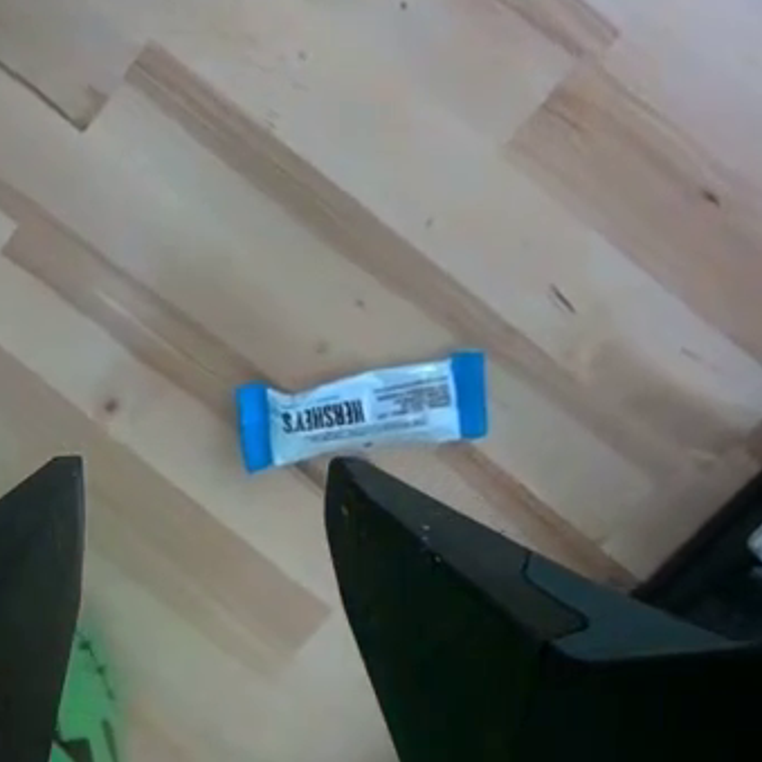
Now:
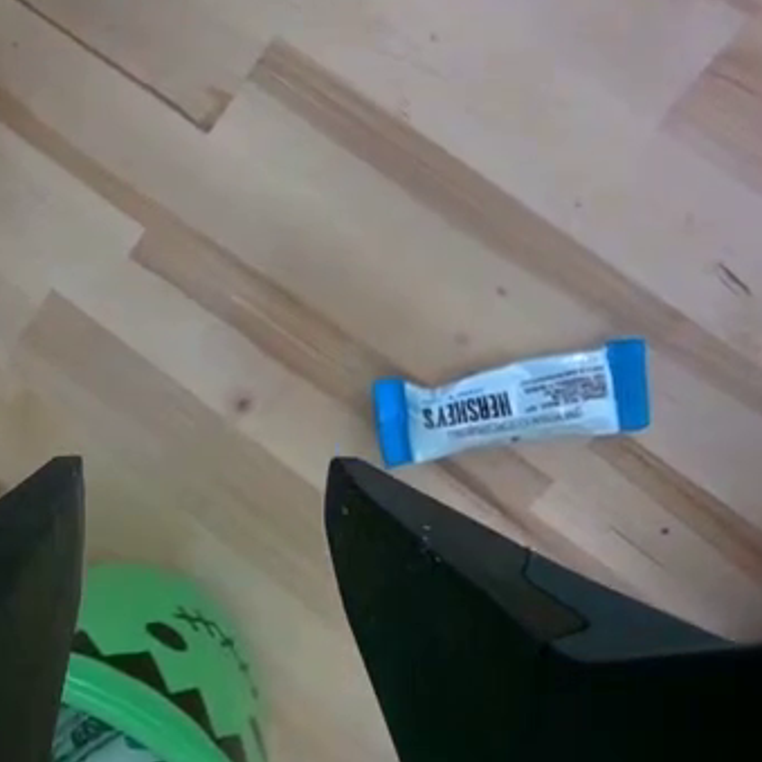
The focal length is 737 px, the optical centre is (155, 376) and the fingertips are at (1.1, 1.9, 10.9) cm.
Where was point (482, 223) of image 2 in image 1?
[342, 236]
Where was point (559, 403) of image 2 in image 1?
[407, 411]
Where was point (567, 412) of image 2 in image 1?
[415, 420]
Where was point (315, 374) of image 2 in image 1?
[183, 377]
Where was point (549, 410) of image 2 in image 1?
[398, 417]
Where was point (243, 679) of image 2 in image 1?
[99, 682]
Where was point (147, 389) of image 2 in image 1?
[15, 389]
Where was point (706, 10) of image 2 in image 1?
[540, 49]
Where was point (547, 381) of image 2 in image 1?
[397, 389]
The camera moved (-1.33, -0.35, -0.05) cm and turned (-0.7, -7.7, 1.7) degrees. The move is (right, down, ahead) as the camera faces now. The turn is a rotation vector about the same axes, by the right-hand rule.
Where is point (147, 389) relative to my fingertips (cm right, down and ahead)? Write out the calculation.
In image 1: (15, 389)
Lens distortion: small
With the camera's turn undone = (15, 389) rotated by (0.7, 7.7, -1.7) degrees = (116, 382)
Shift in x = 116 − 147 = -31 px
Pixels from centre = 116 − 155 = -39 px
Depth = (focal length × move right − pixels from centre × move ahead) ÷ shift = (737 × (-1.33) − (-39) × (-0.05)) ÷ (-31) = (-980.21 − 1.95) ÷ (-31) = -982.16 ÷ (-31) = 31.7 cm
Right of the camera = (x − centre x) × depth ÷ focal length = (147 − 155) × 31.7 ÷ 737 = -0.3 cm
Down from the camera = (y − centre y) × depth ÷ focal length = (389 − 376) × 31.7 ÷ 737 = 0.6 cm
Offset = (right, down, depth) − fingertips = (-0.3, 0.6, 31.7) − (1.1, 1.9, 10.9) = (-1.4, -1.3, 20.8) cm
If I closed now, would that point be between the fingertips? no
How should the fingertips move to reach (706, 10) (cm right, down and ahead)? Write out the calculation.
In image 1: (540, 49)
Lens distortion: small, but there's too little parallax to triangulate reliably
Depth by eye ≈ 23.9 cm
Right of the camera ≈ 18.1 cm
Down from the camera ≈ -12.0 cm
Offset = (right, down, depth) − fingertips = (18.1, -12.0, 23.9) − (1.1, 1.9, 10.9) = (17.0, -13.9, 13.0) cm
If I closed now, would that point be between the fingertips? no
